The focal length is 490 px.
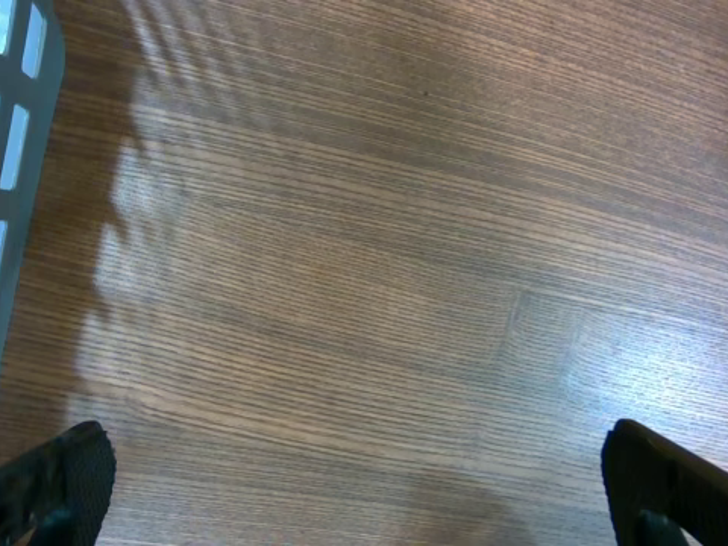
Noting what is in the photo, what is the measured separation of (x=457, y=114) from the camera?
0.230m

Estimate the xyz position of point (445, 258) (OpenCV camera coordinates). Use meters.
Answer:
(0.038, -0.007, 0.235)

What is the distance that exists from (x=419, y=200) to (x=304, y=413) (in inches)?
4.44

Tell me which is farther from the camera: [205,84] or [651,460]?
[205,84]

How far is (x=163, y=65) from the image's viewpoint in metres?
0.209

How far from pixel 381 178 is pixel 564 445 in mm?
165

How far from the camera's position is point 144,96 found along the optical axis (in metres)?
0.209

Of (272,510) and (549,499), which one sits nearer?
(272,510)

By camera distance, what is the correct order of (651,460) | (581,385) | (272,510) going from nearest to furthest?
1. (651,460)
2. (272,510)
3. (581,385)

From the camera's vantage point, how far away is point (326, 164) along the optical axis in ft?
0.730

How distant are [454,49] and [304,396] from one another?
17.6cm

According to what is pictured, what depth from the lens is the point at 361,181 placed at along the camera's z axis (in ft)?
0.740

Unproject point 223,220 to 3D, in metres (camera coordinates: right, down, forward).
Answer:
(-0.062, -0.023, 0.217)

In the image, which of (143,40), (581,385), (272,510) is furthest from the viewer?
(581,385)

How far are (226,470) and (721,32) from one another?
0.326 metres

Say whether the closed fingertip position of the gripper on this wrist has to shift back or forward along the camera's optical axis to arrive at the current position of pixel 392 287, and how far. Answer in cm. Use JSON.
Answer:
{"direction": "forward", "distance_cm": 13.6}

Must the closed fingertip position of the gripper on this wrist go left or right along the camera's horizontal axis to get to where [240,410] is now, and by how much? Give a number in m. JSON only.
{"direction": "left", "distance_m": 0.055}

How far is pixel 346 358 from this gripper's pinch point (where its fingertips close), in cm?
13.6

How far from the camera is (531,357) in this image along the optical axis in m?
0.246

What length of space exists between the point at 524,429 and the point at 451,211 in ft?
0.381

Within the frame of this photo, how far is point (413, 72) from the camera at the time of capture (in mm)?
226

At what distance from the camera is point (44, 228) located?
0.206m

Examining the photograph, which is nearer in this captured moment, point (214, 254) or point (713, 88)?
point (214, 254)

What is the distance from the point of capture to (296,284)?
0.736 feet

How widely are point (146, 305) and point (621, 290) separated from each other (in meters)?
0.229

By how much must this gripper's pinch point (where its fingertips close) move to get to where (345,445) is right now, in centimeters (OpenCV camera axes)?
(-0.8, 4.8, 13.9)

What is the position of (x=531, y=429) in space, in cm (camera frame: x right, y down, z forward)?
(8.5, 7.9, 24.8)
